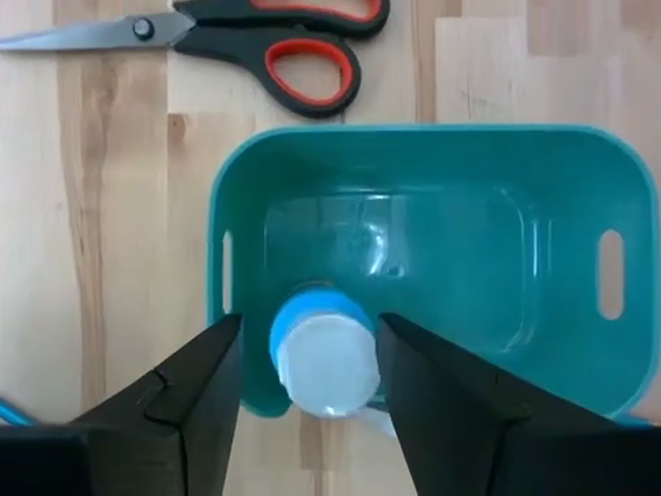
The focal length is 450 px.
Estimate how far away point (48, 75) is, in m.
0.224
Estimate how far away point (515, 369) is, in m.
0.200
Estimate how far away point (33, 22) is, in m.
0.225
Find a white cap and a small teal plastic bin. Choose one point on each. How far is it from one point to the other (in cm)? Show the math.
White cap: at (324, 365), depth: about 11.3 cm
Small teal plastic bin: at (431, 134), depth: about 15.9 cm
Offset across the image: about 8.3 cm
Depth offset = 15.9 - 11.3 = 4.6 cm
Straight-line distance = sqrt(offset across the image^2 + depth offset^2) = sqrt(8.3^2 + 4.6^2) = 9.5 cm
